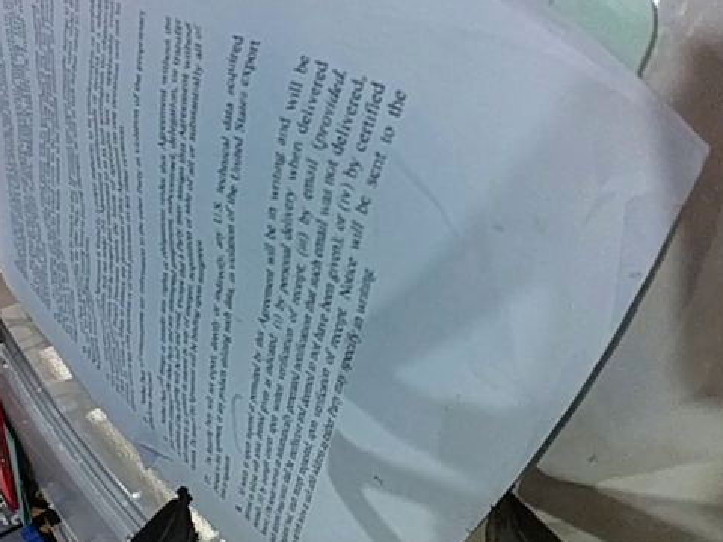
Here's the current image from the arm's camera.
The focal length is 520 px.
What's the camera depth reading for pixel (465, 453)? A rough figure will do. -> 10 centimetres
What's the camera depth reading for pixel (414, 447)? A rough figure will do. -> 11 centimetres
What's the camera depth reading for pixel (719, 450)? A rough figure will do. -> 7 centimetres
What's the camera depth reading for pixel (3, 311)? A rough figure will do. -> 40 centimetres
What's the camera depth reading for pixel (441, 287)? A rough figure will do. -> 9 centimetres
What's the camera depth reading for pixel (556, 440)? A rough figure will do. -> 9 centimetres
